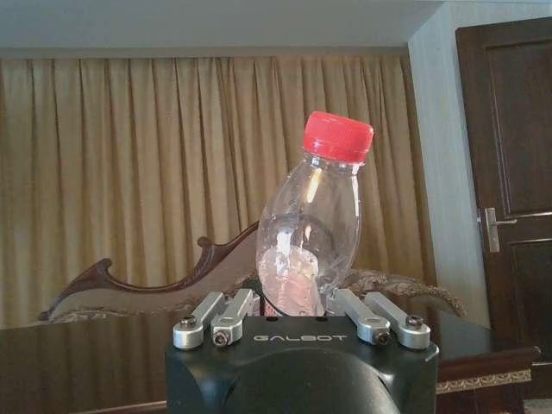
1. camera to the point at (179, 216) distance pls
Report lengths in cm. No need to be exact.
Roughly 244 cm.
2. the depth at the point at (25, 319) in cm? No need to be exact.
Roughly 225 cm.
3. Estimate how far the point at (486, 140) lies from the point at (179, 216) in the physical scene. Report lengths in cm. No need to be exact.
Roughly 197 cm.
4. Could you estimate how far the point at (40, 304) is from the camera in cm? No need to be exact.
Roughly 229 cm.
